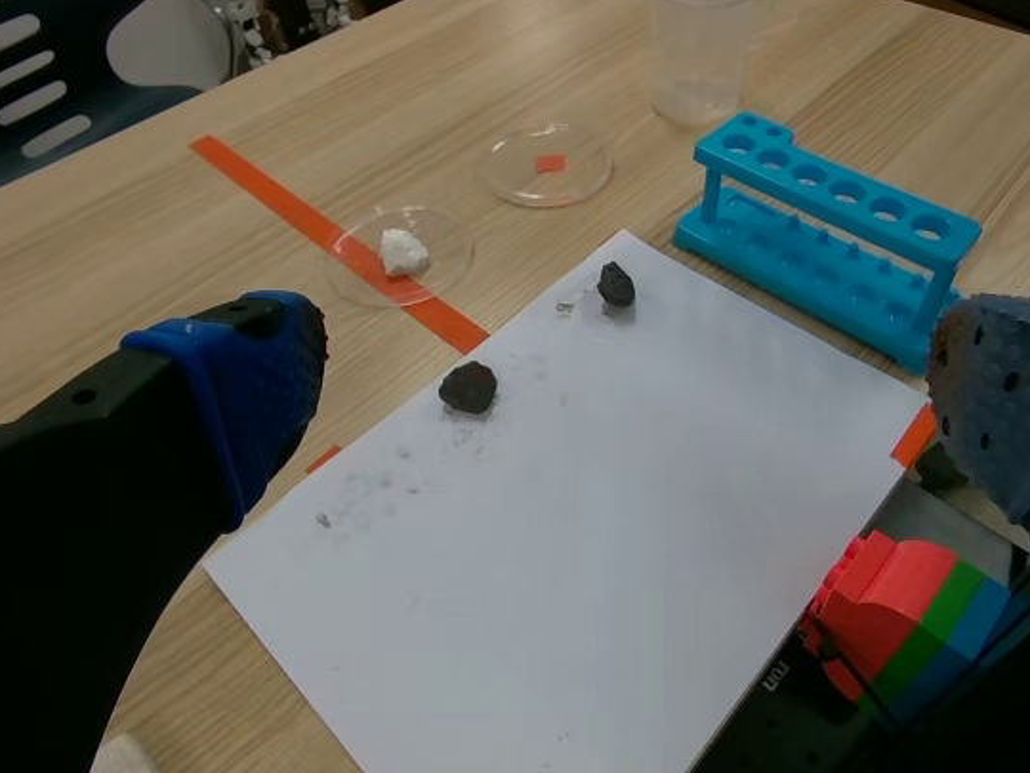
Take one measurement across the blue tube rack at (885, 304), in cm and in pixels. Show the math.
Real size ~ 7.5 cm
Opposite edges: (790, 301), (853, 172)
Size in pixels = sqrt((853 - 790)**2 + (301 - 172)**2) = 144 px
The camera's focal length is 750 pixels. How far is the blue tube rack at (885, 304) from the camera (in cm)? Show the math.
Distance from the camera = focal length * real size / size in pixels = 750 * 7.5 / 144 = 39.1 cm
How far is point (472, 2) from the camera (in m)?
0.711
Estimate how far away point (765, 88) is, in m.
0.586
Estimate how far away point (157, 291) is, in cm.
45.7
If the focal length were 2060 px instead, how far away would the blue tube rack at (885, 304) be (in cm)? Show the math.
Distance from the camera = focal length * real size / size in pixels = 2060 * 7.5 / 144 = 107.3 cm
